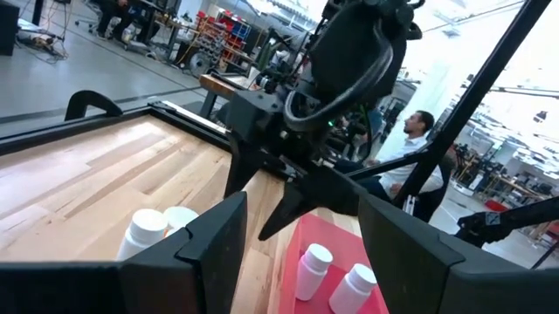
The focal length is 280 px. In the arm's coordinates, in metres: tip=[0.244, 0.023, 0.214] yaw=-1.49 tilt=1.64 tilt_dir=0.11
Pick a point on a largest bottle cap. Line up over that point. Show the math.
Largest bottle cap: at (148, 225)
Spot straight below the gripper: below the picture
Offset right in the picture ≈ -0.092 m
Offset up in the picture ≈ 0.159 m
Picture right, in the arm's axes = (cos(yaw), sin(yaw)) = (cos(-1.49), sin(-1.49)) = (0.081, -0.997)
Picture up, in the arm's axes = (-sin(yaw), cos(yaw)) = (0.997, 0.081)
Move = offset right × picture right + offset up × picture up = -0.092 × (0.081, -0.997) + 0.159 × (0.997, 0.081) = (0.151, 0.105) m
Target = tip + move = (0.244, 0.023) + (0.151, 0.105) = (0.395, 0.128) m
Distance to move = √(0.151² + 0.105²) = 0.184 m
Lined up before the move (within 0.02 m)? 0.184 ≥ 0.02, so no
